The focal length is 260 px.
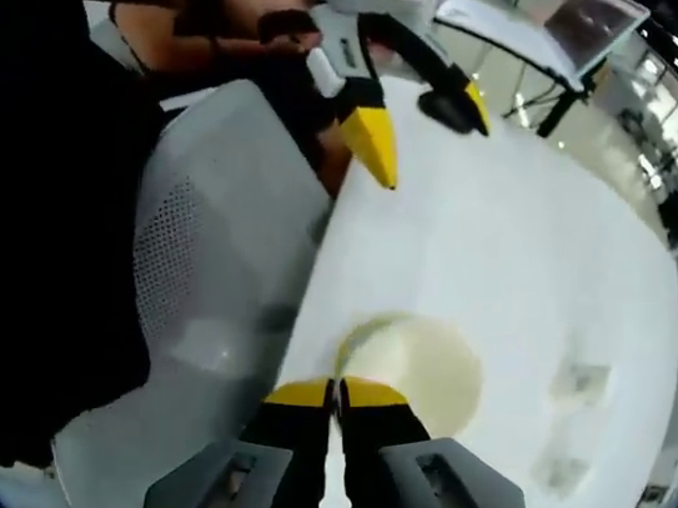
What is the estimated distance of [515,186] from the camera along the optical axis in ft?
1.030

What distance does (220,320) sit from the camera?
0.677 ft

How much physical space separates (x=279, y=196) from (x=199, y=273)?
0.095m

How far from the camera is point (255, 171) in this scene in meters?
0.193

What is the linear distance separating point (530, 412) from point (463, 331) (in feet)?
0.490

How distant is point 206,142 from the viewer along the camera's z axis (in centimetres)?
14.9

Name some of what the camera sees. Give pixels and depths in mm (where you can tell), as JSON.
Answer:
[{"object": "grey chair", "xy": [214, 270], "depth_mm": 189}, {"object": "top cup", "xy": [410, 370]}]

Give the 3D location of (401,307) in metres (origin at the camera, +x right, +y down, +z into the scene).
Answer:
(0.061, 0.052, 0.249)

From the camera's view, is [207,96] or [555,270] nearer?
[207,96]

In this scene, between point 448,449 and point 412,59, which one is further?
point 412,59

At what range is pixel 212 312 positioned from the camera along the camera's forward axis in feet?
0.651

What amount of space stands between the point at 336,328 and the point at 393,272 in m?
0.080

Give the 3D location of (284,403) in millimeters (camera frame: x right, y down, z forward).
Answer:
(-20, 54, 83)

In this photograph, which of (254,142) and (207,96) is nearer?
(207,96)

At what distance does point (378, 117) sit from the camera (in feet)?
0.381

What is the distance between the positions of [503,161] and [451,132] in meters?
0.093

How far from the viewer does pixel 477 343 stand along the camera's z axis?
0.783 ft

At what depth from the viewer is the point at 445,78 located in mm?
165
